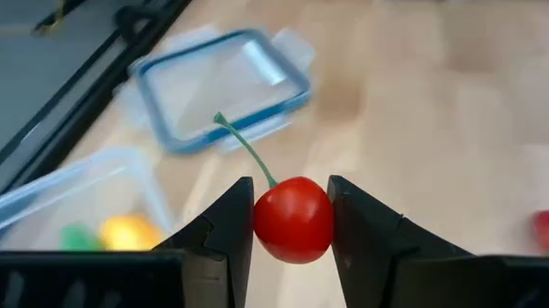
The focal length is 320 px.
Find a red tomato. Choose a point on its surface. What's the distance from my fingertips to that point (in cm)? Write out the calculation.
Where the fingertips would meet: at (293, 192), depth ≈ 11.0 cm
Red tomato: at (294, 214), depth ≈ 8.4 cm
Ahead = object depth - fingertip depth = 8.4 - 11.0 = -2.6 cm
Right of the fingertips ≈ -0.2 cm
Down from the fingertips ≈ 0.2 cm
Total distance = √(ahead² + right² + down²) = √((-2.6)² + (-0.2)² + 0.2²) = 2.6 cm
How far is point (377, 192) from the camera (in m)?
0.261
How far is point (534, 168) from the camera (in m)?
0.261
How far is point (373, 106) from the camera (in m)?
0.326
